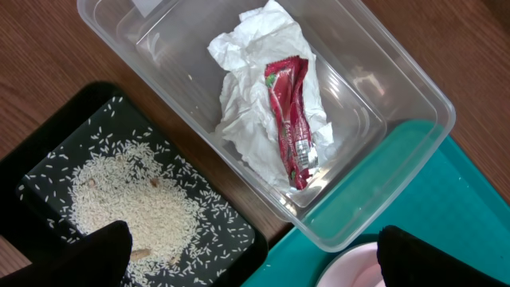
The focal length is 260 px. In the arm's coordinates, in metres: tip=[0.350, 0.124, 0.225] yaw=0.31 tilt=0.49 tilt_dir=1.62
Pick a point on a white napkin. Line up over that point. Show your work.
White napkin: at (266, 40)
Going straight down, the gripper lands at: (230, 173)
Gap right in the picture ≈ 0.037 m
Gap up in the picture ≈ 0.152 m
Picture right, in the arm's axes = (cos(yaw), sin(yaw)) = (cos(0.31), sin(0.31)) = (0.952, 0.305)
Picture up, in the arm's axes = (-sin(yaw), cos(yaw)) = (-0.305, 0.952)
Move = gap right * picture right + gap up * picture up = 0.037 * (0.952, 0.305) + 0.152 * (-0.305, 0.952) = (-0.011, 0.156) m
Goal = tip + move = (0.350, 0.124) + (-0.011, 0.156) = (0.339, 0.280) m
Length of the move = sqrt((-0.011)^2 + 0.156^2) = 0.156 m
Already lined up (within 0.02 m)? 0.156 >= 0.02, so no
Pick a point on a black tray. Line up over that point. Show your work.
Black tray: at (62, 151)
Going straight down, the gripper lands at: (230, 173)
Gap right in the picture ≈ -0.195 m
Gap up in the picture ≈ 0.026 m
Picture right, in the arm's axes = (cos(yaw), sin(yaw)) = (cos(0.31), sin(0.31)) = (0.952, 0.305)
Picture up, in the arm's axes = (-sin(yaw), cos(yaw)) = (-0.305, 0.952)
Move = gap right * picture right + gap up * picture up = -0.195 * (0.952, 0.305) + 0.026 * (-0.305, 0.952) = (-0.194, -0.035) m
Goal = tip + move = (0.350, 0.124) + (-0.194, -0.035) = (0.156, 0.089) m
Length of the move = sqrt((-0.194)^2 + (-0.035)^2) = 0.197 m
Already lined up (within 0.02 m)? 0.197 >= 0.02, so no
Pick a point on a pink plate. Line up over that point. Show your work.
Pink plate: at (353, 271)
Going straight down, the gripper lands at: (230, 173)
Gap right in the picture ≈ 0.159 m
Gap up in the picture ≈ -0.127 m
Picture right, in the arm's axes = (cos(yaw), sin(yaw)) = (cos(0.31), sin(0.31)) = (0.952, 0.305)
Picture up, in the arm's axes = (-sin(yaw), cos(yaw)) = (-0.305, 0.952)
Move = gap right * picture right + gap up * picture up = 0.159 * (0.952, 0.305) + (-0.127) * (-0.305, 0.952) = (0.190, -0.072) m
Goal = tip + move = (0.350, 0.124) + (0.190, -0.072) = (0.540, 0.052) m
Length of the move = sqrt(0.190^2 + (-0.072)^2) = 0.203 m
Already lined up (within 0.02 m)? 0.203 >= 0.02, so no
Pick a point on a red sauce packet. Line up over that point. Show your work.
Red sauce packet: at (285, 72)
Going straight down, the gripper lands at: (230, 173)
Gap right in the picture ≈ 0.055 m
Gap up in the picture ≈ 0.112 m
Picture right, in the arm's axes = (cos(yaw), sin(yaw)) = (cos(0.31), sin(0.31)) = (0.952, 0.305)
Picture up, in the arm's axes = (-sin(yaw), cos(yaw)) = (-0.305, 0.952)
Move = gap right * picture right + gap up * picture up = 0.055 * (0.952, 0.305) + 0.112 * (-0.305, 0.952) = (0.018, 0.123) m
Goal = tip + move = (0.350, 0.124) + (0.018, 0.123) = (0.368, 0.247) m
Length of the move = sqrt(0.018^2 + 0.123^2) = 0.124 m
Already lined up (within 0.02 m)? 0.124 >= 0.02, so no
